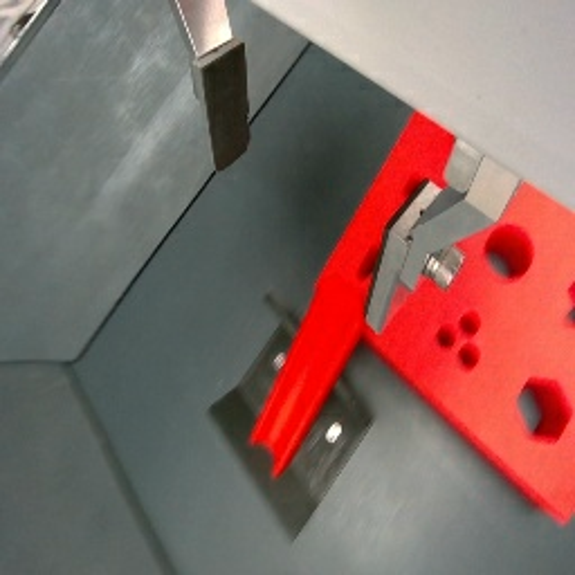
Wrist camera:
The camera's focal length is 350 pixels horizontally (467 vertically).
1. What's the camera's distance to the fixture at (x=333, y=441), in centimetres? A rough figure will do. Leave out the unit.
34
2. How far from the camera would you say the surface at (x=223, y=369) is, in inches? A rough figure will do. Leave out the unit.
15
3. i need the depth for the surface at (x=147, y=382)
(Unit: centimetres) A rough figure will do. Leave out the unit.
41
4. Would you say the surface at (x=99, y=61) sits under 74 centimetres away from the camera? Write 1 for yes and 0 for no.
1
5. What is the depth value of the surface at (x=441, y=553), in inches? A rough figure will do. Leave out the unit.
12
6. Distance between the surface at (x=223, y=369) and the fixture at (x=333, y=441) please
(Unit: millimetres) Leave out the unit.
132
